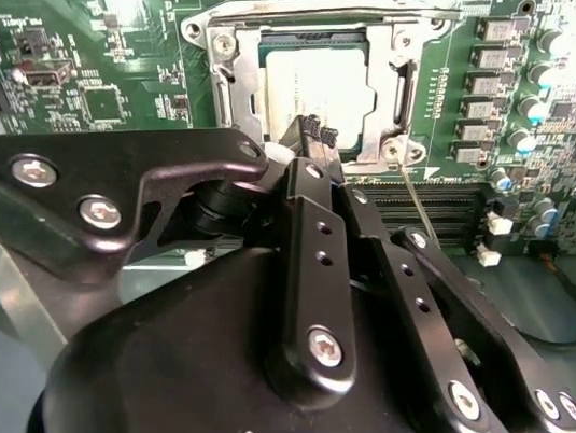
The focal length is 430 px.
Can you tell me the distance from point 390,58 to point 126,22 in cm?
10.6

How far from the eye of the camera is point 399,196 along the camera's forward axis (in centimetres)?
21.3

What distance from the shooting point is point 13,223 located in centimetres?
6.8

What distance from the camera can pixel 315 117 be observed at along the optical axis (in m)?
0.179

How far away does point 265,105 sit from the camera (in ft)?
0.595

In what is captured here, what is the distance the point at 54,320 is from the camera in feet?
0.216

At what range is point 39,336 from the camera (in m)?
0.068

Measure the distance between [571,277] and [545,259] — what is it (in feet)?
0.061

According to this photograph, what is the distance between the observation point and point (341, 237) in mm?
103

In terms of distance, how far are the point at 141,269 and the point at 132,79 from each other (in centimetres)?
12.1

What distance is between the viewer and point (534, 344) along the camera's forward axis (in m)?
0.191

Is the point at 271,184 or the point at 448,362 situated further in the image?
the point at 271,184

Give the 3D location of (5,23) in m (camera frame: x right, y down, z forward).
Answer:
(-0.114, -0.078, 0.168)

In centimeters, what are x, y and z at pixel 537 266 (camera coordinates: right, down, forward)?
(13.4, 2.7, 23.2)

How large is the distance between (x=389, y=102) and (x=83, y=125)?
5.42 inches

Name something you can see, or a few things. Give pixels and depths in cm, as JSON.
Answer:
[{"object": "green motherboard", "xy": [106, 67], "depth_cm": 17.9}, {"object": "cpu", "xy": [319, 92], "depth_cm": 17.5}, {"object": "metal-framed socket", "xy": [222, 83], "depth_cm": 17.5}]

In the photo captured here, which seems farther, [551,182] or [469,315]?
[551,182]

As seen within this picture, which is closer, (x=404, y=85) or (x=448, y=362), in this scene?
(x=448, y=362)
